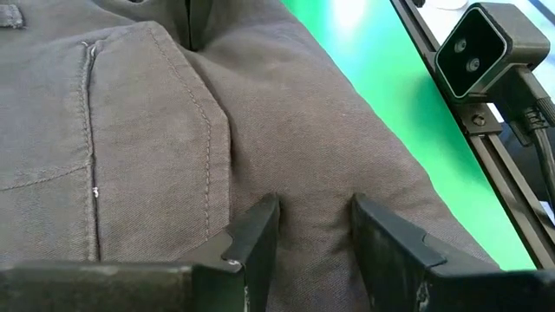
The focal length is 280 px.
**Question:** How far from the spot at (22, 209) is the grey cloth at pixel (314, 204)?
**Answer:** 112 mm.

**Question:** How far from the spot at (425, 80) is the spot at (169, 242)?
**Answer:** 204 mm.

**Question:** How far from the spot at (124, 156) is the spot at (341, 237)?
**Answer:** 93 mm.

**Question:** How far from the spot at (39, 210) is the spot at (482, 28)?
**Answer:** 246 mm.

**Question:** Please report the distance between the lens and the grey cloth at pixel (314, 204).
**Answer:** 108 mm.

